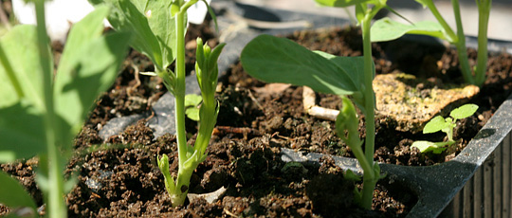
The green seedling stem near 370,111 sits 29.2 cm from the camera.
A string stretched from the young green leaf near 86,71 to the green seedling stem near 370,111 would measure 10.0 cm.
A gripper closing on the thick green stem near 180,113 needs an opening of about 0.3 cm.
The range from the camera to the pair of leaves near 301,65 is 28.3 cm.
